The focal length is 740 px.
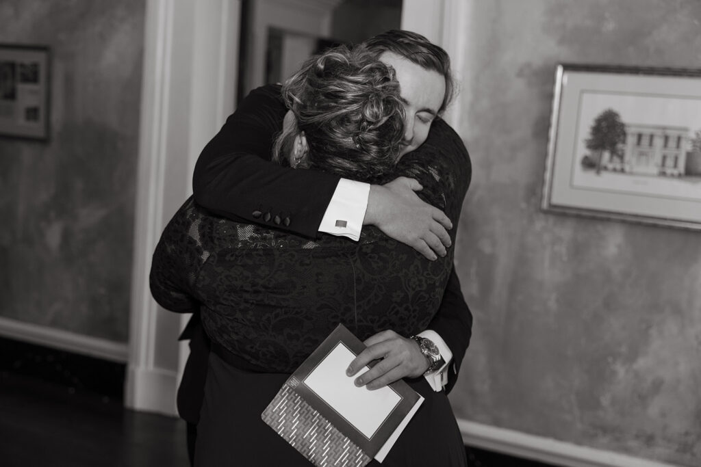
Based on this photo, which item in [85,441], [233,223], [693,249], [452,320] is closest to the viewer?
[233,223]

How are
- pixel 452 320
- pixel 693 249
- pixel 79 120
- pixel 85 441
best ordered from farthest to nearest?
pixel 79 120 → pixel 85 441 → pixel 693 249 → pixel 452 320

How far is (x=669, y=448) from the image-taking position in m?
3.08

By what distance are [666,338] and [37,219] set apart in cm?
371

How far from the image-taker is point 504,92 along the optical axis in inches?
129

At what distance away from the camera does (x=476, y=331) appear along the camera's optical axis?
11.3ft

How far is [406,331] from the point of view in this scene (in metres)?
1.40

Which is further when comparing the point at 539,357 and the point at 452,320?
the point at 539,357

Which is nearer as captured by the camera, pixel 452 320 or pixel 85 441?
pixel 452 320

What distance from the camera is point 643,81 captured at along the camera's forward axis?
2.99 meters

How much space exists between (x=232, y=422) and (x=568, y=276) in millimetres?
2199

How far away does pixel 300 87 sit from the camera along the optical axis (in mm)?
1315

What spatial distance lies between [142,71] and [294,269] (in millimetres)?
3279

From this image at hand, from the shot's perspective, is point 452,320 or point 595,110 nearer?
point 452,320

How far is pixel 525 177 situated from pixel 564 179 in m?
0.18

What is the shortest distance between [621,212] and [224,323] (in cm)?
223

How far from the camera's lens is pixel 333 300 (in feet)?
4.17

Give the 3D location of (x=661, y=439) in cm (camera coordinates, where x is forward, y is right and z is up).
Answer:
(310, 130, -86)

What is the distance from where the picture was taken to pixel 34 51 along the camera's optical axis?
15.0 ft

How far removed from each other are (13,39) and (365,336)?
4230 millimetres

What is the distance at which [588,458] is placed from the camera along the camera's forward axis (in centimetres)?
321

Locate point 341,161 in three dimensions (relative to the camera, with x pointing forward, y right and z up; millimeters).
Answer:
(1308, -16, 127)

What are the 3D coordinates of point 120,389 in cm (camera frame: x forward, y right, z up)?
(442, -137, -93)
